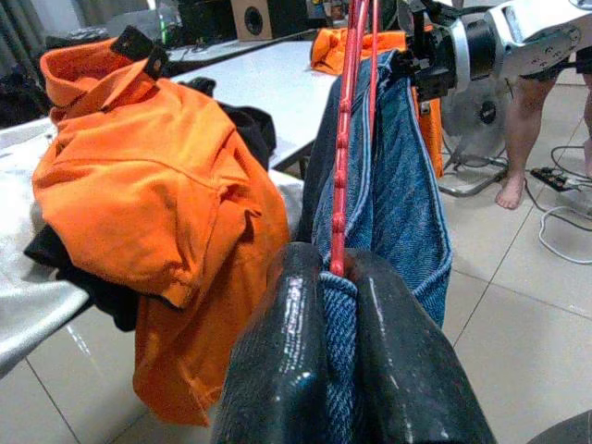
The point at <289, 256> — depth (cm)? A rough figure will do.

It's about 8 cm away.

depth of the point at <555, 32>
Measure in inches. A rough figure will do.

It's roughly 12 in from the lens.

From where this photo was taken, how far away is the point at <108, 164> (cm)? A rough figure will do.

It's roughly 35 cm from the lens.

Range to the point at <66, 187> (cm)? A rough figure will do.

I'd estimate 33 cm.

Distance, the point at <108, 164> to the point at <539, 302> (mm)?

Roughly 1222 mm.

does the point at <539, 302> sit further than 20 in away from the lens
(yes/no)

yes

